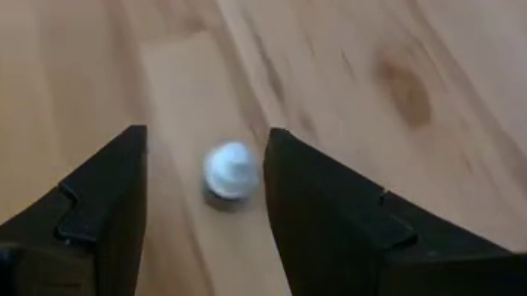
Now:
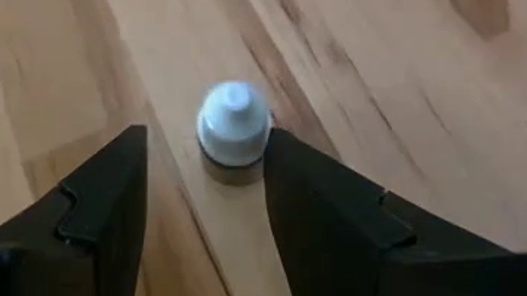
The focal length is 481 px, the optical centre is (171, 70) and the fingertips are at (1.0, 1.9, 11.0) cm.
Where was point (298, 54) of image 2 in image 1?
[280, 122]
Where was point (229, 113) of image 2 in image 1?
[231, 164]
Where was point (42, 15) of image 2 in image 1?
[91, 64]
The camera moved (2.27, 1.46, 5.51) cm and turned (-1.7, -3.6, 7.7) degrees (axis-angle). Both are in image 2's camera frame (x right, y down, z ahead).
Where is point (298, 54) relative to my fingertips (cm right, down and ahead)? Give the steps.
Match in image 1: (280, 122)
Lens distortion: small
With the camera's turn undone = (280, 122) rotated by (1.7, 3.6, -7.7) degrees = (317, 91)
Shift in y = 91 - 54 = 37 px
Pixels from centre = 91 - 70 = 21 px
Depth = (focal length * move down - pixels from centre * move ahead) / shift = (481 * 1.46 - 21 * 5.51) / 37 = (702.26 - 115.71) / 37 = 586.55 / 37 = 15.9 cm
Right of the camera = (x - centre x) * depth / focal length = (298 - 171) * 15.9 / 481 = 4.2 cm
Down from the camera = (y - centre y) * depth / focal length = (54 - 70) * 15.9 / 481 = -0.5 cm
From the fingertips = (right, down, depth) - fingertips = (4.2, -0.5, 15.9) - (1.0, 1.9, 11.0) = (3.2, -2.4, 4.9) cm
If I closed now, would that point be between the fingertips? no
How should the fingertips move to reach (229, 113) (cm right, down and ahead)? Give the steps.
Match in image 1: (231, 164)
Lens distortion: small
With the camera's turn undone = (231, 164) rotated by (1.7, 3.6, -7.7) degrees = (273, 139)
Shift in x = 273 - 229 = 44 px
Pixels from centre = 273 - 171 = 102 px
Depth = (focal length * move right - pixels from centre * move ahead) / shift = (481 * 2.27 - 102 * 5.51) / 44 = (1091.87 - 562.02) / 44 = 529.85 / 44 = 12.0 cm
Right of the camera = (x - centre x) * depth / focal length = (229 - 171) * 12.0 / 481 = 1.4 cm
Down from the camera = (y - centre y) * depth / focal length = (113 - 70) * 12.0 / 481 = 1.1 cm
From the fingertips = (right, down, depth) - fingertips = (1.4, 1.1, 12.0) - (1.0, 1.9, 11.0) = (0.4, -0.8, 1.0) cm
If I closed now, would that point be between the fingertips? maybe
